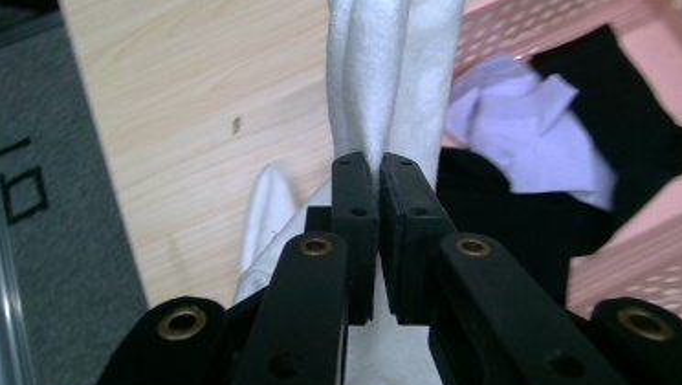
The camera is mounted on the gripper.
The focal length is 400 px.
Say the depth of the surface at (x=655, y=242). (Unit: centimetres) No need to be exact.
28 cm.
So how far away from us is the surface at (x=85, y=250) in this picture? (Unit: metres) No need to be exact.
0.97 m.
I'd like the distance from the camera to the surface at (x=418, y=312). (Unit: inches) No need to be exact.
3 in.
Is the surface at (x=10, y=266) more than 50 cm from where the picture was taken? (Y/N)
Y.
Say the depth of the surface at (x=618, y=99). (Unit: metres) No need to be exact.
0.30 m.
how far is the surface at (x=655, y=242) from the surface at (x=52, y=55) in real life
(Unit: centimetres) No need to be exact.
137 cm.
